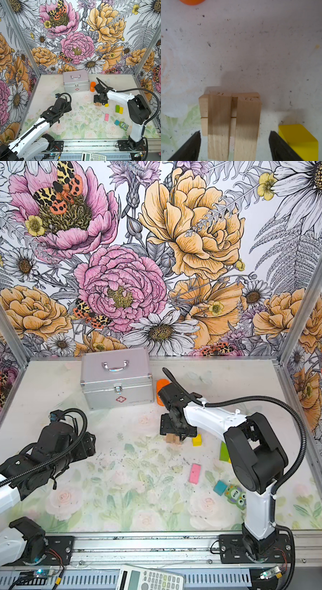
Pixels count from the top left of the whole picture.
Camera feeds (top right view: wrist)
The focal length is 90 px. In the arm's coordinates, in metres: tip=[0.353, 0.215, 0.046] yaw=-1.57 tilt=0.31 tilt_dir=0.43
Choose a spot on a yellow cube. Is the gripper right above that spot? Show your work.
Yellow cube: pixel (300, 139)
Going straight down, the gripper lands at: (234, 132)
Error right in the image: about 0.071 m
Error up in the image: about -0.004 m
Image right, in the arm's axes = (cos(yaw), sin(yaw)) = (cos(-1.57), sin(-1.57)) = (0.001, -1.000)
Image up, in the arm's axes = (-sin(yaw), cos(yaw)) = (1.000, 0.001)
Move = error right * image right + error up * image up = 0.071 * (0.001, -1.000) + (-0.004) * (1.000, 0.001) = (-0.004, -0.071) m
Target = tip + move = (0.353, 0.215) + (-0.004, -0.071) = (0.349, 0.144) m
Distance to move = sqrt((-0.004)^2 + (-0.071)^2) = 0.071 m
Lined up (within 0.02 m)? 0.071 >= 0.02, so no
